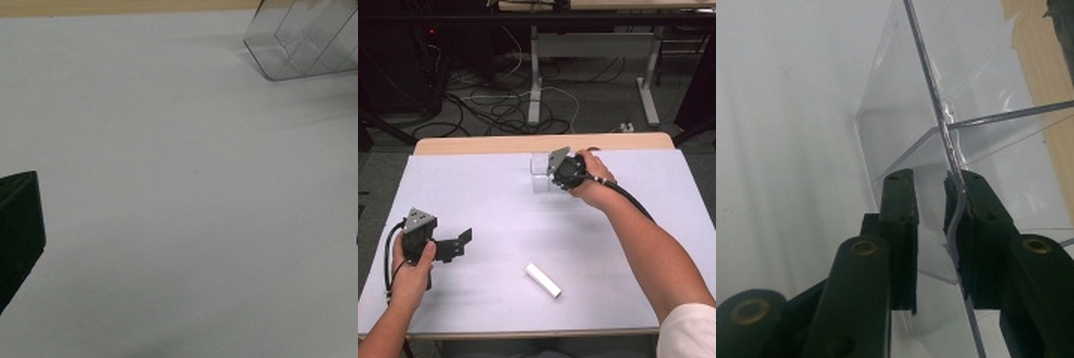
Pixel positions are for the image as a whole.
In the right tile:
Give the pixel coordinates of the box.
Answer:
[976,127]

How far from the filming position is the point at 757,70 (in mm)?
162

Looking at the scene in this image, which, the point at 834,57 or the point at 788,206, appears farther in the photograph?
the point at 834,57

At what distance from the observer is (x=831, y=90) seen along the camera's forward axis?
0.177 m

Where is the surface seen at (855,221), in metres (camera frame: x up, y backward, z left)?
(-0.022, -0.167, 0.020)

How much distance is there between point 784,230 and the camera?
0.495 feet

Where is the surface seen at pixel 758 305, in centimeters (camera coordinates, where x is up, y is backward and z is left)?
(-2.1, -5.6, 2.3)

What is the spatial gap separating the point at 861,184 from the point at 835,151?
0.85 inches

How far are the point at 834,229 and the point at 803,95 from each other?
0.071m

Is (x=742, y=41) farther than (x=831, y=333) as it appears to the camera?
Yes

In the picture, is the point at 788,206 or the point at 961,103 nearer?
the point at 788,206

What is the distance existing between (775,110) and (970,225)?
4.83 inches

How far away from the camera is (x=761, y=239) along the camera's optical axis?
14.6 cm

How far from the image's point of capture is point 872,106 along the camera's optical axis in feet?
0.567

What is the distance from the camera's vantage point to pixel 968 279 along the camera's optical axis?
0.079 meters

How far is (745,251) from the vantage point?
142mm

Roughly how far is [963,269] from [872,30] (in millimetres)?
166

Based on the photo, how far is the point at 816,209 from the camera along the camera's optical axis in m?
0.160
